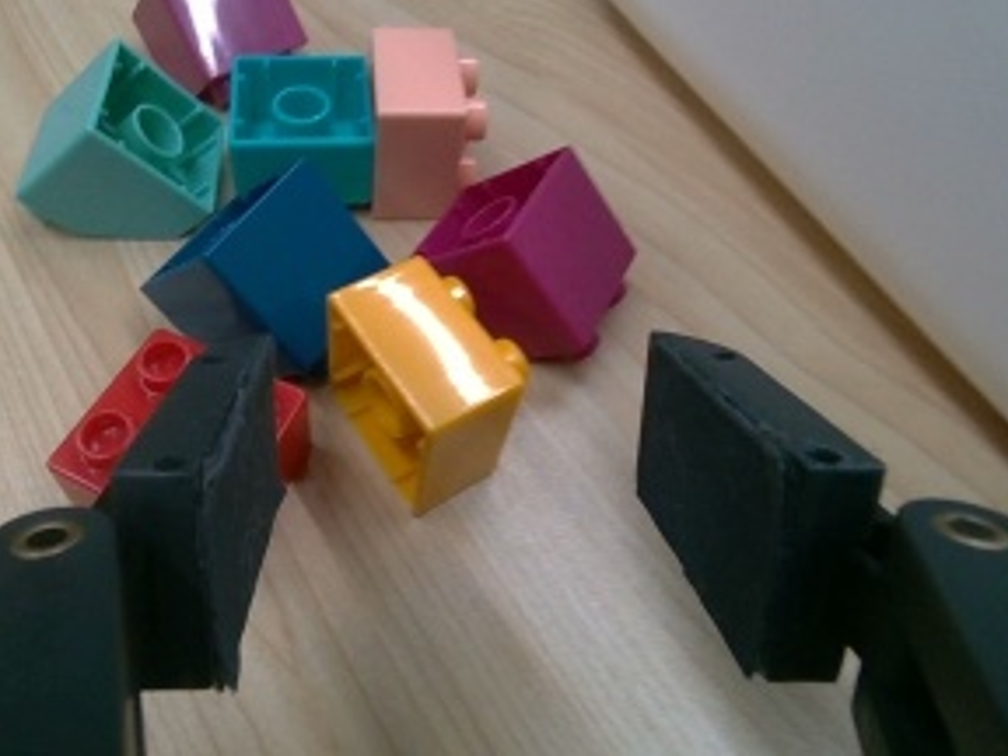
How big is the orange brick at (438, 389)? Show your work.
Actual span ≈ 4.1 cm
Edge pixels: (367, 280), (491, 470)
Apparent span = √((491 − 367)² + (470 − 280)²) = 227 px
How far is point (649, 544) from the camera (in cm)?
13.9
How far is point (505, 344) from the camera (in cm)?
12.7
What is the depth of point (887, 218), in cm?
15.7
